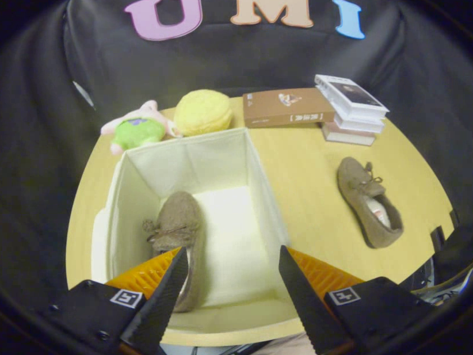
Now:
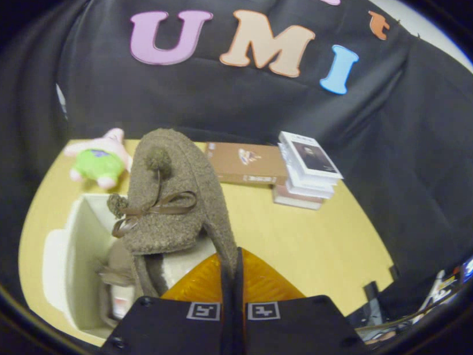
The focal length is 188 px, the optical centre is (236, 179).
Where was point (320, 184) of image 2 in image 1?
[368, 117]
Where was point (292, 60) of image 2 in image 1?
[301, 13]
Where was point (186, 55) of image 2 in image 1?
[196, 24]
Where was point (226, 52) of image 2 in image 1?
[235, 14]
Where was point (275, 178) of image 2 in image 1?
[322, 115]
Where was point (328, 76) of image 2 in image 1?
[342, 24]
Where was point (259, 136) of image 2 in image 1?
[295, 85]
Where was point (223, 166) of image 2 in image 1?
[266, 111]
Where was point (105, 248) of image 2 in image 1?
[156, 210]
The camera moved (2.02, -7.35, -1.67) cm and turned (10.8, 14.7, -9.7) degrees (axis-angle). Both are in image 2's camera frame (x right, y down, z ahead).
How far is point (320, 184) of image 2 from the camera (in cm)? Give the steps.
In image 1: (368, 117)
Lens distortion: too large to triangulate
Estimated depth ≈ 58.6 cm
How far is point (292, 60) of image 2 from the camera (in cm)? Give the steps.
In image 1: (301, 13)
Lens distortion: too large to triangulate
Estimated depth ≈ 64.4 cm
